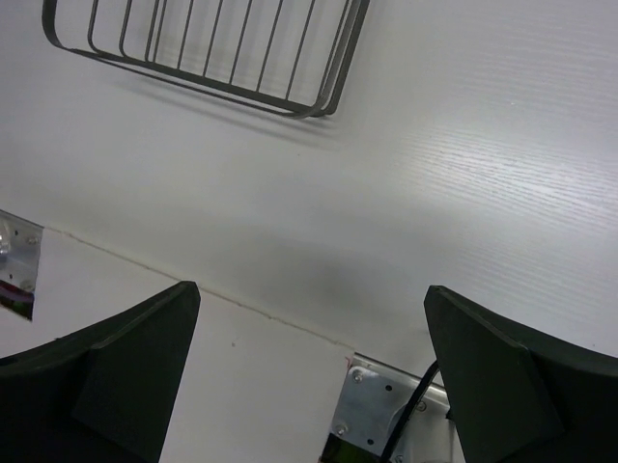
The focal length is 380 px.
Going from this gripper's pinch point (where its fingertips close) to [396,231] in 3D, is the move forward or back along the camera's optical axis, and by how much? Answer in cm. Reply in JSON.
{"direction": "forward", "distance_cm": 19.1}

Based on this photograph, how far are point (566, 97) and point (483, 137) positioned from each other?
6.5cm

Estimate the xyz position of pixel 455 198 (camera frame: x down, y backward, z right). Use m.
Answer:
(-0.032, -0.322, 0.118)

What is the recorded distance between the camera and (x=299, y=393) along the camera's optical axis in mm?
381

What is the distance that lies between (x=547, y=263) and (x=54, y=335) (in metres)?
0.56

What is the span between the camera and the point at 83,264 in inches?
17.78

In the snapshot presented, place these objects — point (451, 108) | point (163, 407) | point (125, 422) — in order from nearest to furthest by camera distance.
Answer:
point (125, 422), point (163, 407), point (451, 108)

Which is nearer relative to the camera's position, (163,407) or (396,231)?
(163,407)

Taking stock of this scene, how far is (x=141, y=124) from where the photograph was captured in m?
0.41

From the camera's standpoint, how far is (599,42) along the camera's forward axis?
280mm

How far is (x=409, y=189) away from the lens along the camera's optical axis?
33.3 cm

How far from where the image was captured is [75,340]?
0.09 metres

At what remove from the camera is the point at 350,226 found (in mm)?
353

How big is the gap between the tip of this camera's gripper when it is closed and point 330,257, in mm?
213

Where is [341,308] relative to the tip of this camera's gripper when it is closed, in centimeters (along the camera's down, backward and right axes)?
(4.7, -21.4, 2.7)

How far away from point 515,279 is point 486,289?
0.080 feet

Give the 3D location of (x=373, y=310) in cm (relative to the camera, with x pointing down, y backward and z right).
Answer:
(6.9, -35.4, 5.3)

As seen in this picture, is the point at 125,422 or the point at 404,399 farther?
the point at 404,399

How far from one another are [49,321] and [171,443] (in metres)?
0.22

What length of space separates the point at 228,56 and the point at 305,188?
15.1 cm

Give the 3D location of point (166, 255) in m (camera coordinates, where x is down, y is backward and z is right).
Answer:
(0.021, -0.418, -0.165)

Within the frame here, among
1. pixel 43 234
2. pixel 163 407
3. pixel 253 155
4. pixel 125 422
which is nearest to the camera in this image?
pixel 125 422

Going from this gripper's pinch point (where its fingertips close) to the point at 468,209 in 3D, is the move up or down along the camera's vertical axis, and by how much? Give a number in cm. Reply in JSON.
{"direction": "up", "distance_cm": 4.4}

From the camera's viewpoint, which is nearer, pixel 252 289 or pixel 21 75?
pixel 252 289

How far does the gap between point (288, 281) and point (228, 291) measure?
70 millimetres

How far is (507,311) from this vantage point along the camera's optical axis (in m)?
0.32

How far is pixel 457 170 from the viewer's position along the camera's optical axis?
1.048 feet
